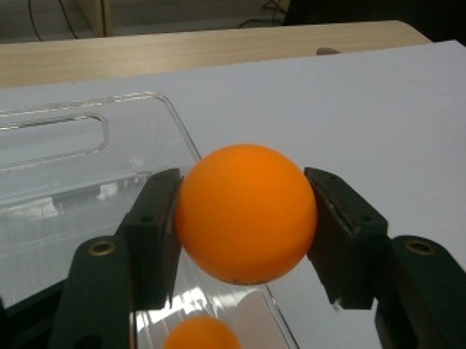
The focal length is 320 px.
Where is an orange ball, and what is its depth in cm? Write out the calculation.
Position in the image: (201, 333)
Endpoints: (171, 332), (232, 332)
Size in pixels = 232 - 171 = 61 px
Physical size ≈ 3.1 cm
Depth = focal length · physical size / size in pixels = 320 · 3.1 / 61 = 16.3 cm
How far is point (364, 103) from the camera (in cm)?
36.3
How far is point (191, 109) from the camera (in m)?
0.300
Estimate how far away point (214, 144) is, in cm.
27.9
